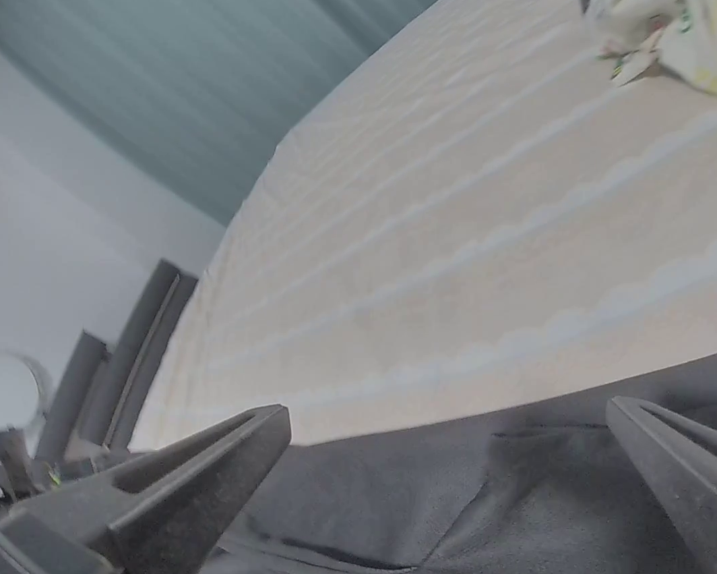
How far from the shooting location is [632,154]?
15.2 centimetres

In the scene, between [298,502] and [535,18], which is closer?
[298,502]

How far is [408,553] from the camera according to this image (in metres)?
0.152

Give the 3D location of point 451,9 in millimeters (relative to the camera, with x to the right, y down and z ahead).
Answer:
(192, -644, 641)

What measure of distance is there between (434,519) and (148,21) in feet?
6.828

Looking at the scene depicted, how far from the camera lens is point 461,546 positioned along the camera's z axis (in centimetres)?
13.2

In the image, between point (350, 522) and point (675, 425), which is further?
point (350, 522)

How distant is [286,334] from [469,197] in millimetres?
249

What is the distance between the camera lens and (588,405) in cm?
12.0

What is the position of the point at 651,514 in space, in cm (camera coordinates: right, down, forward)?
(9.0, 8.1, 8.1)

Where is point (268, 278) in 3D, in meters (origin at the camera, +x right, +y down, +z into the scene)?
(-0.140, -0.012, 0.550)

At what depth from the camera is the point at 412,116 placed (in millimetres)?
440

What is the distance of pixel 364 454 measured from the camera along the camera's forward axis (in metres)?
0.211

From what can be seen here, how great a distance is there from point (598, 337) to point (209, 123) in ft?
6.959

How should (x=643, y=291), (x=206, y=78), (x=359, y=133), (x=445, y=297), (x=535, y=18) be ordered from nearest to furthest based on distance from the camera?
(x=643, y=291), (x=445, y=297), (x=535, y=18), (x=359, y=133), (x=206, y=78)

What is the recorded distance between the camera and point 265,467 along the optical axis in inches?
3.58

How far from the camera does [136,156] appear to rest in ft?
6.788

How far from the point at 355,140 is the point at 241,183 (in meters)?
1.781

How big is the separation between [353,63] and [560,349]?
1.578 m

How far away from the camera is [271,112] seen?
66.00 inches

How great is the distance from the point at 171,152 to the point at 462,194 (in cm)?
226.6

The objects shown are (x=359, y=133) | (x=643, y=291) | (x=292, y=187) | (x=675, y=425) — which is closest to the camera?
(x=675, y=425)

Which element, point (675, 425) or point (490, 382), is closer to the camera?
point (675, 425)
